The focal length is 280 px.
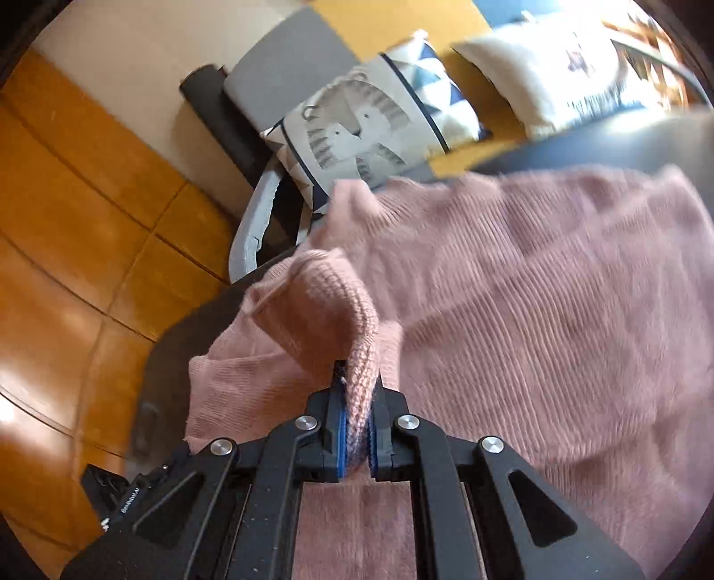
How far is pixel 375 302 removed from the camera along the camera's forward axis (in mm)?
203

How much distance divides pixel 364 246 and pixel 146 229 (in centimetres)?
98.5

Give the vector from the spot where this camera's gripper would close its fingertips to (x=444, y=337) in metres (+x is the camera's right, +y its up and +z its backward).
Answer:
(0.052, 0.013, -0.021)

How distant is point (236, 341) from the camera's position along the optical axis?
0.299 metres

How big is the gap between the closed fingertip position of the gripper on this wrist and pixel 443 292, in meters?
0.081

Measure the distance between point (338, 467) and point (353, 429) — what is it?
0.020 metres

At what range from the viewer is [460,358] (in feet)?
0.453

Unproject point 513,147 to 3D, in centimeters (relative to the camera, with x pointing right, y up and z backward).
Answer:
(16.8, 15.5, -21.8)

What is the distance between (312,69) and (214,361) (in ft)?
2.413

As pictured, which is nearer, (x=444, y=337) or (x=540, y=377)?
(x=540, y=377)

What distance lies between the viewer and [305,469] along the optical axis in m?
0.064

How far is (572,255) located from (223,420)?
1.006 feet

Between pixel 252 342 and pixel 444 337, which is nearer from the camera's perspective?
pixel 444 337

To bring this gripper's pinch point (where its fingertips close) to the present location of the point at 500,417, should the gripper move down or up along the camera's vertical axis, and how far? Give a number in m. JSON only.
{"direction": "down", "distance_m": 0.023}

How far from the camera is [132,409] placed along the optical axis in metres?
0.559

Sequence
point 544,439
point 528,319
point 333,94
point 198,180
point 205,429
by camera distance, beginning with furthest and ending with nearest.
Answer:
point 198,180 > point 333,94 > point 205,429 > point 528,319 > point 544,439

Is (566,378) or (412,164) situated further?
(412,164)

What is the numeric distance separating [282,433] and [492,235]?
0.579 ft

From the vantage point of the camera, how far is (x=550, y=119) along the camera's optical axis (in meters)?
0.380

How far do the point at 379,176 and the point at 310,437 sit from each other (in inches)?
25.43

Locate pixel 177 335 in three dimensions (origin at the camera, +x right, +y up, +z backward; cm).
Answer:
(-39.0, -8.6, -51.7)

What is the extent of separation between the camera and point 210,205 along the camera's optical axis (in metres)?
1.132

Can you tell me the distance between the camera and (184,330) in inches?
19.65

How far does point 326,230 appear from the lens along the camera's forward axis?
27.9 cm

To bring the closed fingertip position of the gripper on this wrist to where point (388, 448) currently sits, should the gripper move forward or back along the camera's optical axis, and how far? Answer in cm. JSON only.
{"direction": "back", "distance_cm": 5.9}

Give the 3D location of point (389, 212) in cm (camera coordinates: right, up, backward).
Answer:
(3.4, 7.8, -24.3)

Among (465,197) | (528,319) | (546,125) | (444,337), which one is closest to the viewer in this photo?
(528,319)
